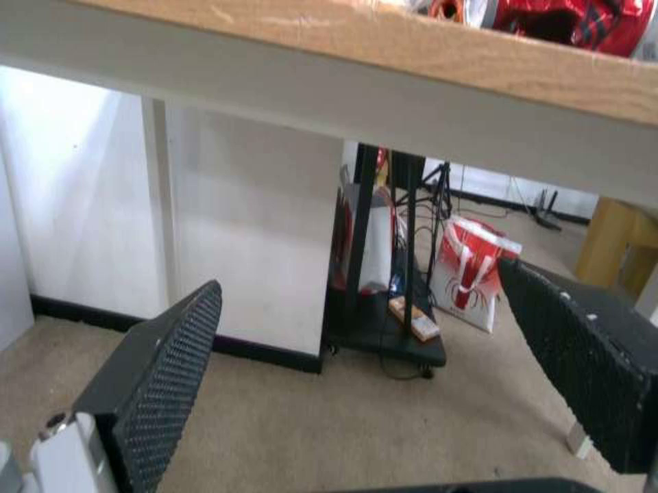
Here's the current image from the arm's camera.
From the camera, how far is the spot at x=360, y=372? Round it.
108 cm
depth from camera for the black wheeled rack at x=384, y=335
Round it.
111 cm
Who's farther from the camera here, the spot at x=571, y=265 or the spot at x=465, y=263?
The spot at x=571, y=265
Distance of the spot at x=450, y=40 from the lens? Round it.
16 cm
